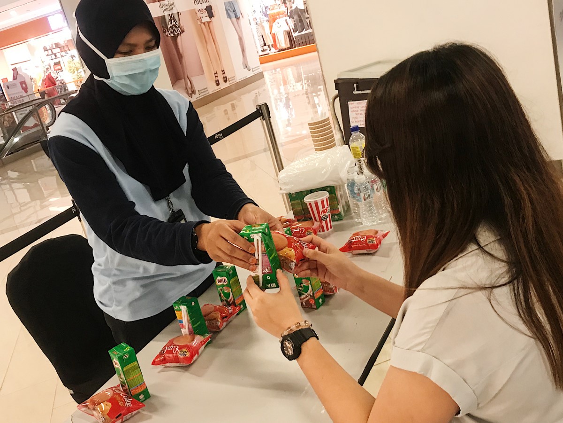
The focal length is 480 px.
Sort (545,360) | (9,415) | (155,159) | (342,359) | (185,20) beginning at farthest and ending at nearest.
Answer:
(185,20) → (9,415) → (155,159) → (342,359) → (545,360)

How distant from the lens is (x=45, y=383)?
3262 mm

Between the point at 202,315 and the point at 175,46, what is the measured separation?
845 centimetres

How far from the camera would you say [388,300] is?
136cm

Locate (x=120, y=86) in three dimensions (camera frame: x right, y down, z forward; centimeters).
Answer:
(-56, -43, 166)

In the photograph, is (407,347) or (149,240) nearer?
(407,347)

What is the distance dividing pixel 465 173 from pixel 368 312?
0.69 metres

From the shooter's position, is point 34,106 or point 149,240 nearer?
point 149,240

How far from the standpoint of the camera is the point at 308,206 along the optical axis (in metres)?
2.02

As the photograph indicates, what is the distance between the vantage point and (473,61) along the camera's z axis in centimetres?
90

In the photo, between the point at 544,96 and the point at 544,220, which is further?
the point at 544,96

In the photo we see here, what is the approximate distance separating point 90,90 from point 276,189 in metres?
3.75

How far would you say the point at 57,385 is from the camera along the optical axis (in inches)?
127

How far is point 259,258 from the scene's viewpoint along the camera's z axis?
1.32 metres

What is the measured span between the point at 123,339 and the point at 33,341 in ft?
8.25

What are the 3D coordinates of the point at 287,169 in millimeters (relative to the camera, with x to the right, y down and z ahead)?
(26, -187, 2139)

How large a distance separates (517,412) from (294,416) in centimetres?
50

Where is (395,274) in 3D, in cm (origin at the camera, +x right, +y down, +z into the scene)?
(38, 21, 160)

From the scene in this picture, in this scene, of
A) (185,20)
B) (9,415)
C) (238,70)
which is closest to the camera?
(9,415)

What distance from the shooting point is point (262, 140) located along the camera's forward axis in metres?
7.63

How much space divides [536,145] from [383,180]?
30cm

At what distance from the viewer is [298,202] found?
6.83 ft

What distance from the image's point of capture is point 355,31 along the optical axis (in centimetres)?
371
